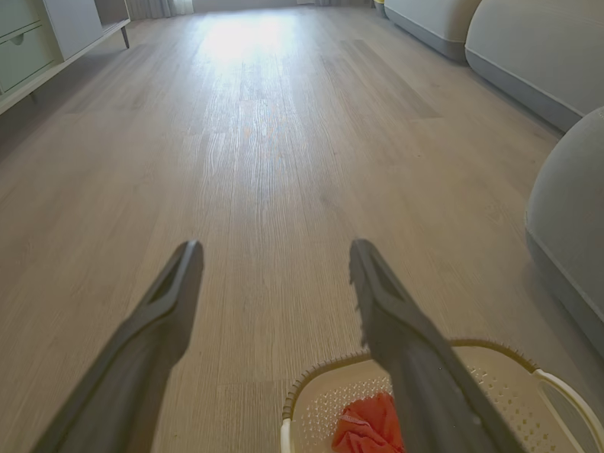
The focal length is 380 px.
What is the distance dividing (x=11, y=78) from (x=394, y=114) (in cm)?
130.9

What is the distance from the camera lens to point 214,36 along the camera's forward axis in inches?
93.53

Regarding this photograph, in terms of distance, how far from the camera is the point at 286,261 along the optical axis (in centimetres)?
78.0

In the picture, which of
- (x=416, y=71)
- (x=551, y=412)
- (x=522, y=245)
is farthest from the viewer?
(x=416, y=71)

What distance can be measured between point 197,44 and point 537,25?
5.971ft

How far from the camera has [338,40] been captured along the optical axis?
218.1 centimetres

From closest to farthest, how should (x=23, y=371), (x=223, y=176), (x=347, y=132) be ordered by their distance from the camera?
(x=23, y=371) < (x=223, y=176) < (x=347, y=132)

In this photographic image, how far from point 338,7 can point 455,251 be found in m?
2.920

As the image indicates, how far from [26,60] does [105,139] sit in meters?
0.413

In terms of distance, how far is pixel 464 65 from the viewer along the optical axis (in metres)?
1.722

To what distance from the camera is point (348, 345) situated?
62.9 cm

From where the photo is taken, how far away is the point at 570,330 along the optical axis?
64.8 centimetres

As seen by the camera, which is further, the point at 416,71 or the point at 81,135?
the point at 416,71

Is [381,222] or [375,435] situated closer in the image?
[375,435]

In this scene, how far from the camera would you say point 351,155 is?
111.2 centimetres

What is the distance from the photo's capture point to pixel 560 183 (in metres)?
0.580

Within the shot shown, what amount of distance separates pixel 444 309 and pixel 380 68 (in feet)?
4.546

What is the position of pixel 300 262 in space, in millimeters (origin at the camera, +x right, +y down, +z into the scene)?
(-4, 74, 775)

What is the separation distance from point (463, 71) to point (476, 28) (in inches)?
8.40

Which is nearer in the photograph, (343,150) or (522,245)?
(522,245)

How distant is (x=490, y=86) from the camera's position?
4.979 feet

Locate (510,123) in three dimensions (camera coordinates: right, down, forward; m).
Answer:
(0.699, -0.345, 1.259)

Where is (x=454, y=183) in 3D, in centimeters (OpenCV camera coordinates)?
(40.0, -11.3, 99.4)
